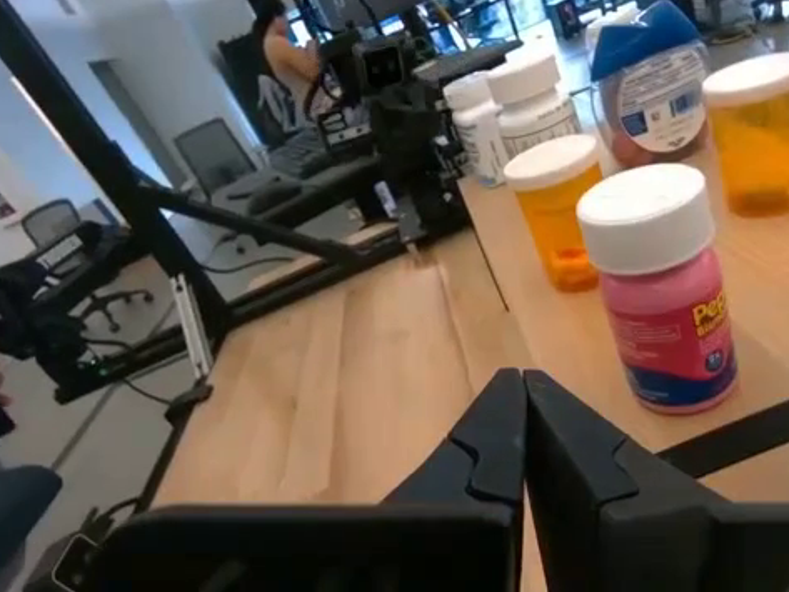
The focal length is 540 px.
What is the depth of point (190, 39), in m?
4.016
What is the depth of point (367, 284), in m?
0.757
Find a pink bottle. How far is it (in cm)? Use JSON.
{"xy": [663, 294], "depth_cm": 15.6}
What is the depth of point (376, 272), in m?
0.782
